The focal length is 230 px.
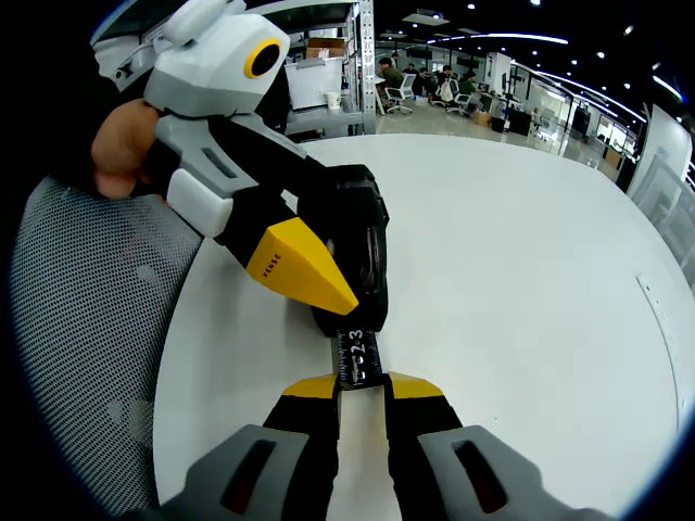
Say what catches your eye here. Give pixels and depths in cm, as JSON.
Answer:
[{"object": "case", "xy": [353, 244], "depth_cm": 11.4}]

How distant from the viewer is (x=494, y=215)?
22.2cm

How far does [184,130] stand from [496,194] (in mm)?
324

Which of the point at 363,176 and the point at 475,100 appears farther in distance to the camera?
the point at 475,100

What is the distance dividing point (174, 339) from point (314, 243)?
15.8cm

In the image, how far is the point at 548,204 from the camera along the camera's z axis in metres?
0.24

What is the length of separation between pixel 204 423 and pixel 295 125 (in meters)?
1.01

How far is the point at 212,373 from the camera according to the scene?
124 millimetres

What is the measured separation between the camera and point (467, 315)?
0.478ft

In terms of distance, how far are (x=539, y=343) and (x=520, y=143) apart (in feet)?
13.00

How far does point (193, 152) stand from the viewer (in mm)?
71

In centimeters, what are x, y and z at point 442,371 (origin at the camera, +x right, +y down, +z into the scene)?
(5.2, 6.3, 12.1)

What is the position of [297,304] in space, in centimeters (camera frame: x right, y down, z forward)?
(-4.3, 2.7, 16.1)

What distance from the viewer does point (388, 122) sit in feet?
9.37

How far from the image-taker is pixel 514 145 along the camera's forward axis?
42.8 centimetres

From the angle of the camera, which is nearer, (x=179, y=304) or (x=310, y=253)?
(x=310, y=253)

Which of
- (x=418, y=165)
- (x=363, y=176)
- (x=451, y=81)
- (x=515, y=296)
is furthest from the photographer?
(x=451, y=81)

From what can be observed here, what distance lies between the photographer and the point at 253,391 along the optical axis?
0.12 metres
